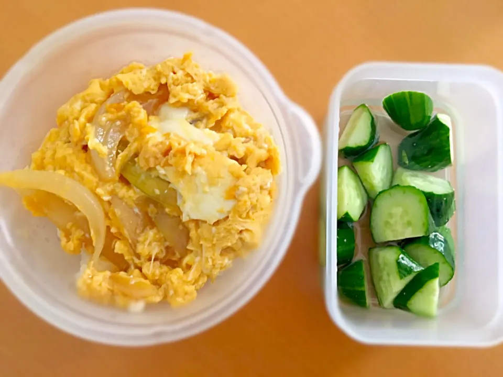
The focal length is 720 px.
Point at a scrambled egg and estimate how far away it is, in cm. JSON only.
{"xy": [160, 181], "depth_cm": 32.2}
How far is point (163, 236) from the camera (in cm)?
32.8
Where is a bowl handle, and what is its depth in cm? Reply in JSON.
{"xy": [305, 146], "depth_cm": 33.5}
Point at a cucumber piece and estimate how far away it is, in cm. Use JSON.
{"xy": [400, 214], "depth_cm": 34.2}
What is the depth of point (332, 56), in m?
0.36
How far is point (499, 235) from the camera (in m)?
0.36
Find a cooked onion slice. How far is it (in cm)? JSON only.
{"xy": [107, 139], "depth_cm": 32.3}
